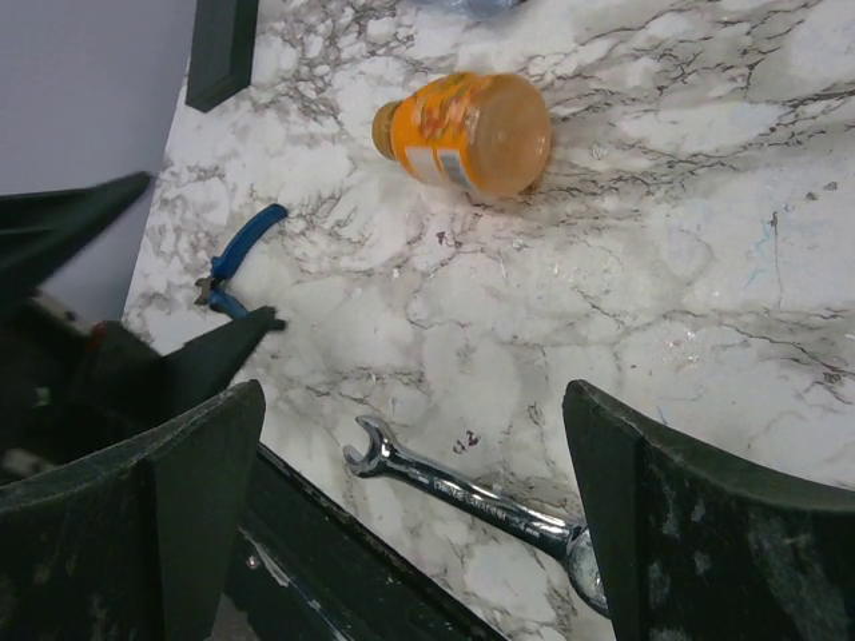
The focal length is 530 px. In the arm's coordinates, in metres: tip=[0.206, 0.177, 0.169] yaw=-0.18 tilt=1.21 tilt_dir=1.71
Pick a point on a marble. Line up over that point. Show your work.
Marble: pixel (672, 270)
Going straight down, the gripper lands at: (617, 413)
Offset right in the image: about 0.035 m
Offset up in the image: about 0.068 m
Image right, in the arm's axes = (cos(yaw), sin(yaw)) = (cos(-0.18), sin(-0.18)) = (0.984, -0.179)
Image up, in the arm's axes = (-sin(yaw), cos(yaw)) = (0.179, 0.984)
Move = offset right * image right + offset up * image up = 0.035 * (0.984, -0.179) + 0.068 * (0.179, 0.984) = (0.047, 0.061) m
New position = tip + move = (0.206, 0.177) + (0.047, 0.061) = (0.253, 0.238) m
Length of the move = sqrt(0.047^2 + 0.061^2) = 0.077 m
Lined up to begin with (within 0.02 m)? 0.077 >= 0.02, so no
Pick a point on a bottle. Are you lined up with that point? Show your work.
Bottle: pixel (473, 132)
Going straight down, the gripper lands at: (617, 413)
Offset right in the image: about -0.034 m
Offset up in the image: about 0.139 m
Image right, in the arm's axes = (cos(yaw), sin(yaw)) = (cos(-0.18), sin(-0.18)) = (0.984, -0.179)
Image up, in the arm's axes = (-sin(yaw), cos(yaw)) = (0.179, 0.984)
Move = offset right * image right + offset up * image up = -0.034 * (0.984, -0.179) + 0.139 * (0.179, 0.984) = (-0.009, 0.143) m
New position = tip + move = (0.206, 0.177) + (-0.009, 0.143) = (0.197, 0.320) m
Length of the move = sqrt((-0.009)^2 + 0.143^2) = 0.143 m
Lined up (within 0.02 m)? 0.143 >= 0.02, so no
